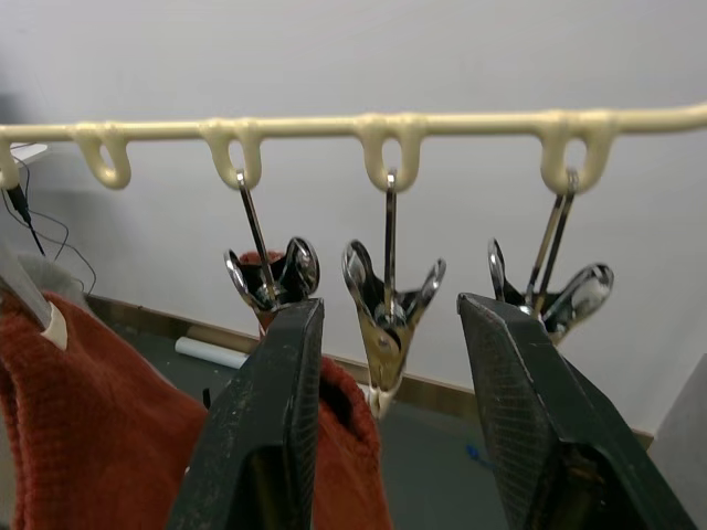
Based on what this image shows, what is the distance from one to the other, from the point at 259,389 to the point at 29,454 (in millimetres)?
83

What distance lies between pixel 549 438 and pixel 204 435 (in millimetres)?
50

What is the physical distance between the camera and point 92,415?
0.403 feet

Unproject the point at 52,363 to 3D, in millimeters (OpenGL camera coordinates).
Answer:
(-81, -28, -115)

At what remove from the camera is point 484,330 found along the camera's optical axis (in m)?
0.09

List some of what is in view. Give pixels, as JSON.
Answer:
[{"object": "bare clip", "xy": [389, 307]}]

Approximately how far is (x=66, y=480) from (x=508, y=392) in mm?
116

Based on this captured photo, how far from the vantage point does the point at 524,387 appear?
68 mm

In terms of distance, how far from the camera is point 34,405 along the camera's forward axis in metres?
0.11

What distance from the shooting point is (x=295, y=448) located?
0.203 ft

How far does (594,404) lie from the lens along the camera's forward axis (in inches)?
2.51

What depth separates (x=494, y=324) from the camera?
0.271 ft

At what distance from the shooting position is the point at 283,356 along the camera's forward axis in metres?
0.07

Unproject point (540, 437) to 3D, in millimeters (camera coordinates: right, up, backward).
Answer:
(28, -26, -63)
